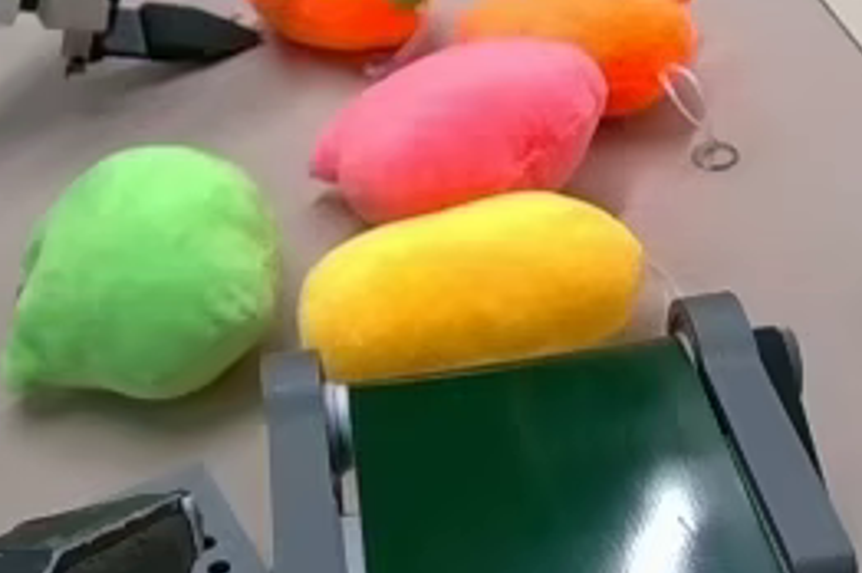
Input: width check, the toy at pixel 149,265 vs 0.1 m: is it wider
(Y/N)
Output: N
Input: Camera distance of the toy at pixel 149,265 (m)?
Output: 0.373 m
